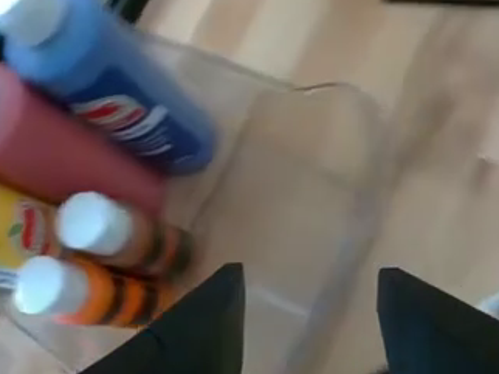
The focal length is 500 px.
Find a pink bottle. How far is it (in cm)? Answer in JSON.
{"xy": [5, 134], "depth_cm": 21.6}
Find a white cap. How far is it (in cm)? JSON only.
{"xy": [19, 2], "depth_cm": 19.2}
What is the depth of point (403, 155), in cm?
30.3
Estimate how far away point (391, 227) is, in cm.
29.3
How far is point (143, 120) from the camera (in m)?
0.266
